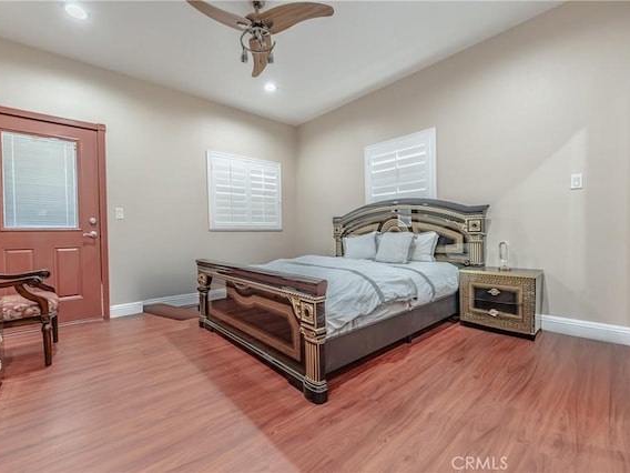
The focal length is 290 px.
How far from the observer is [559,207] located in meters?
2.74

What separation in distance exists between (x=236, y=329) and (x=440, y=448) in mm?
1698

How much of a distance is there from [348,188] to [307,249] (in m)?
1.37

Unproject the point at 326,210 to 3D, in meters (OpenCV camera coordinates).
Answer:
(0.19, -0.44, 4.96)

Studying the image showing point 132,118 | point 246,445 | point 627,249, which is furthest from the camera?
point 132,118

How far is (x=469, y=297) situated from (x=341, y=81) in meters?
3.03

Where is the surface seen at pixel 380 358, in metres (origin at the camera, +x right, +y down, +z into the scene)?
(0.49, 0.92, 2.22)

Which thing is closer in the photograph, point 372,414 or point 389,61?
point 372,414

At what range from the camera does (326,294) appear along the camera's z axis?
6.01ft

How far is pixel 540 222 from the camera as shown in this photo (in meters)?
2.84

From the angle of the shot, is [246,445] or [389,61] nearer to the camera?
[246,445]

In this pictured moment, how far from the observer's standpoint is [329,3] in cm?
250

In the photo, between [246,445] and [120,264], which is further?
[120,264]

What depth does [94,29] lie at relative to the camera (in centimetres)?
269

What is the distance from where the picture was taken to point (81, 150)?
10.5 feet

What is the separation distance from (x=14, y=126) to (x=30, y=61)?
698mm

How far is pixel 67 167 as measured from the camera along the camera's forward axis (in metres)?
3.13

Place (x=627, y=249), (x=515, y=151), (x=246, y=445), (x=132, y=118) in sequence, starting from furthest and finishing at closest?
(x=132, y=118) → (x=515, y=151) → (x=627, y=249) → (x=246, y=445)

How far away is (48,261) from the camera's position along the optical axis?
299 centimetres

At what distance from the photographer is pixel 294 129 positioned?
547 cm

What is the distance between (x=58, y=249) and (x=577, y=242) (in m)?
5.10

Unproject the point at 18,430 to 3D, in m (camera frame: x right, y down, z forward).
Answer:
(-1.48, 0.96, 1.39)

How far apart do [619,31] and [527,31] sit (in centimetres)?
68
